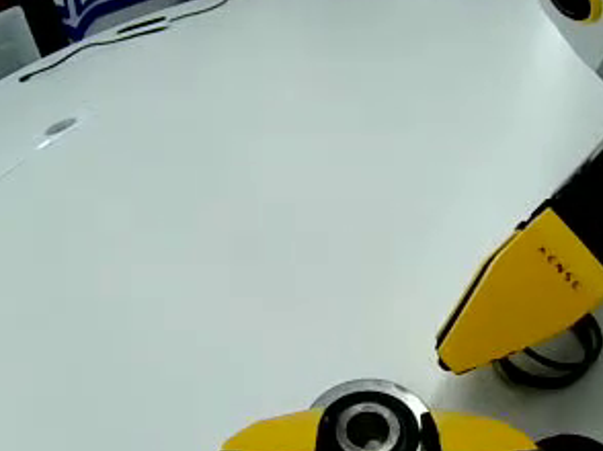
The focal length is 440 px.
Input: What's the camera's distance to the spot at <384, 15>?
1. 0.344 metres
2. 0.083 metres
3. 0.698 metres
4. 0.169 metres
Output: 3. 0.698 metres
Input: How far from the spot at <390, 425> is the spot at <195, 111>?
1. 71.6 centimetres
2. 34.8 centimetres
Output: 2. 34.8 centimetres
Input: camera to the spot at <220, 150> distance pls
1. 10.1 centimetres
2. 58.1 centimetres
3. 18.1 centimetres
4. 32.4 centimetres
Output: 4. 32.4 centimetres
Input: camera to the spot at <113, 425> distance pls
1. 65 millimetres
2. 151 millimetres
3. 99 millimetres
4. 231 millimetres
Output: 2. 151 millimetres
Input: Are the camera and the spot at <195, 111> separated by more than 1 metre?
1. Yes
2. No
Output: 2. No
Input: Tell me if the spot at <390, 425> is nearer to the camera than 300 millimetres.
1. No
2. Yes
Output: 2. Yes
